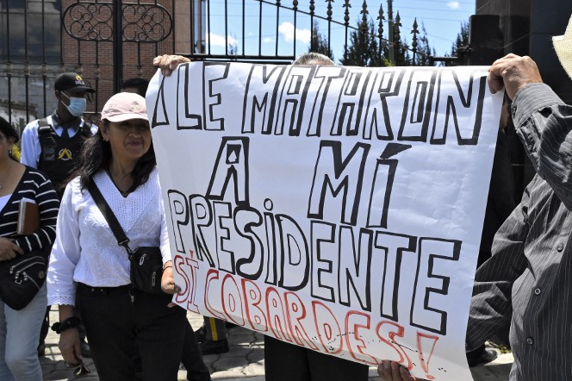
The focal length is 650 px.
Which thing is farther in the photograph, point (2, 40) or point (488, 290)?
point (2, 40)

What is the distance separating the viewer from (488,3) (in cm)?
589

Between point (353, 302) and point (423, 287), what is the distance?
0.29 meters

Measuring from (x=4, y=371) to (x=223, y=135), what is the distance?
248 centimetres

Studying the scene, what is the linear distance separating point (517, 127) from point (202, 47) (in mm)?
5248

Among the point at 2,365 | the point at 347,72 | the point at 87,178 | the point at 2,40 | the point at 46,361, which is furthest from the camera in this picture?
the point at 2,40

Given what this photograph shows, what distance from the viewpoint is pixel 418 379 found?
2.14 metres

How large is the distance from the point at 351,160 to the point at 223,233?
27.2 inches

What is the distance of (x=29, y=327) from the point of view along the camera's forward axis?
3.97 meters

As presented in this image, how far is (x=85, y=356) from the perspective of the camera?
5.66 metres

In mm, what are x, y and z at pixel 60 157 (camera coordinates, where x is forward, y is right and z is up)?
(5522, -1850, 271)

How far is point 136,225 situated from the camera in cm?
316

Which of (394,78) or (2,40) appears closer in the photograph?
(394,78)

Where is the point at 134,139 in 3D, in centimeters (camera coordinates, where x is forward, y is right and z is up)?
(316, -71, 24)

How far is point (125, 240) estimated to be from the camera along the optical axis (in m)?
3.09

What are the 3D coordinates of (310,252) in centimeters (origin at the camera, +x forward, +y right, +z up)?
(230, 9, -22)

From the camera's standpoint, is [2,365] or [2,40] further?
[2,40]

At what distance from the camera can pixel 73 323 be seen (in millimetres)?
3226

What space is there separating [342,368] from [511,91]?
144cm

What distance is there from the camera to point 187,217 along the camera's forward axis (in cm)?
277

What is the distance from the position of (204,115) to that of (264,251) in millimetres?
630

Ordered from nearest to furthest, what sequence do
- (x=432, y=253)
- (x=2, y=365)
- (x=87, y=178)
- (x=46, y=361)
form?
1. (x=432, y=253)
2. (x=87, y=178)
3. (x=2, y=365)
4. (x=46, y=361)

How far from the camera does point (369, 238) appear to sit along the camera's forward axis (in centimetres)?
211
